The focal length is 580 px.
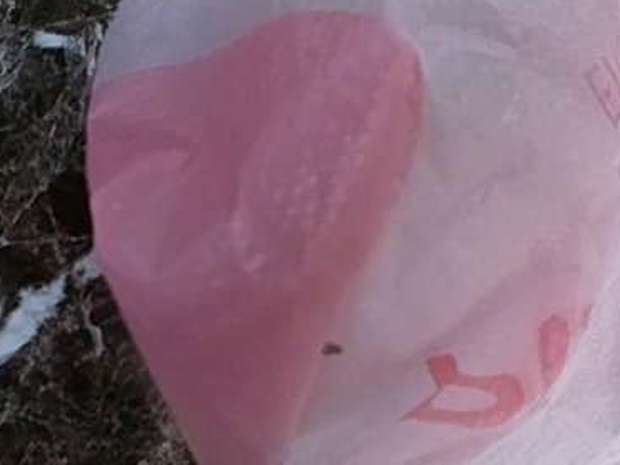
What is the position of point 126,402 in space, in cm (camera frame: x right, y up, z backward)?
(-3.8, -3.6, -11.3)

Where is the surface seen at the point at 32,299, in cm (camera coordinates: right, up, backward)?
(-5.4, -1.4, -10.2)

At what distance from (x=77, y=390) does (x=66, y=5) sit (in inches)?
3.16

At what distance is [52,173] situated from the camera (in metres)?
0.10

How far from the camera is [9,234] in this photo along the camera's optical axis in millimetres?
100

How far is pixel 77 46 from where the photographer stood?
0.11 m

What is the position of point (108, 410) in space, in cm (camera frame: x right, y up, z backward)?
(-4.1, -3.7, -11.1)

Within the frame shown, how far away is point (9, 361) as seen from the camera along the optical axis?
0.10m

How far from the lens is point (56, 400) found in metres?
0.10

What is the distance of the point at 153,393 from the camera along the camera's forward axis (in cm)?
11.7

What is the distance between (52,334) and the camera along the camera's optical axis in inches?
4.12

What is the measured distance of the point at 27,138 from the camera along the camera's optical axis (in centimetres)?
10.2

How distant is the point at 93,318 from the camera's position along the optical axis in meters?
0.11
